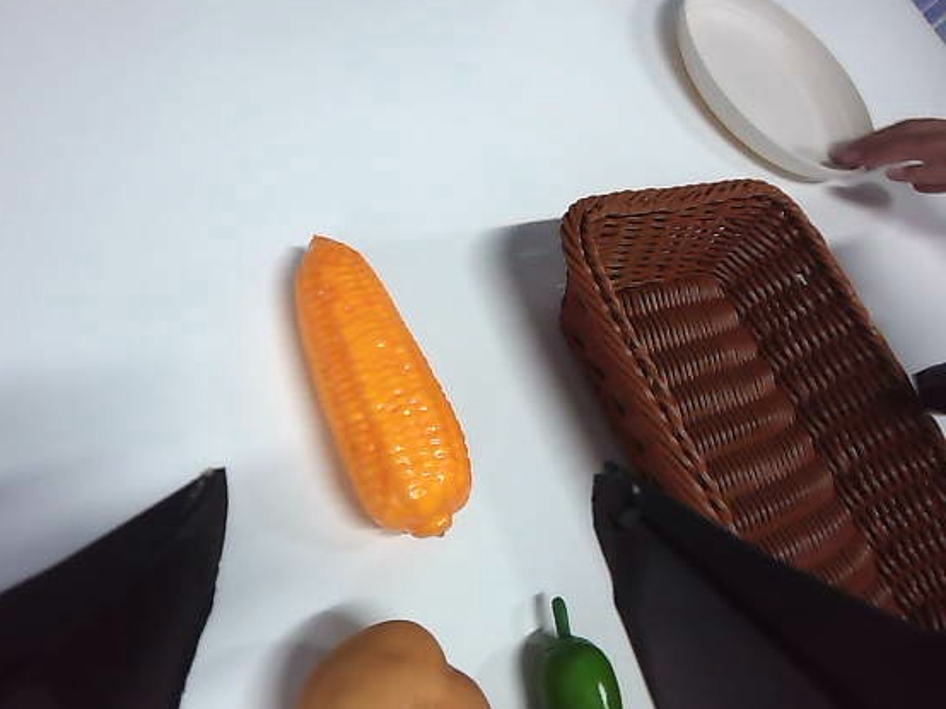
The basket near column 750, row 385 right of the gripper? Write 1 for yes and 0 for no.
1
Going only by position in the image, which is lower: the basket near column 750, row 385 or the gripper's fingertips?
The gripper's fingertips
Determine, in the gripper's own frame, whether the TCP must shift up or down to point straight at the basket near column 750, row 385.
Down
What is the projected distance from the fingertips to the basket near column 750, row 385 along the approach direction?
Approx. 28.6 cm
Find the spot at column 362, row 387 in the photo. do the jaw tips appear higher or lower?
Lower
